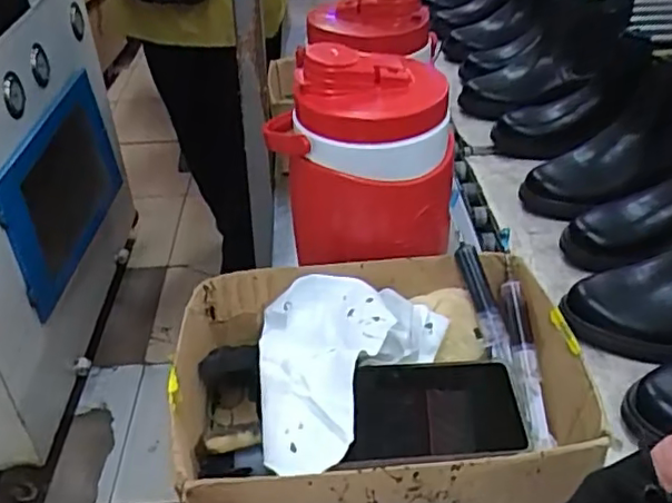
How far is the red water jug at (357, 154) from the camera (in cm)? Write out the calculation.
Edge pixels: (334, 43), (334, 263)
Actual span ≈ 19.0 cm
Apparent span = 263 - 43 = 220 px
Focal length ≈ 680 px
Depth = focal length × actual span / apparent span = 680 × 19.0 / 220 = 58.7 cm
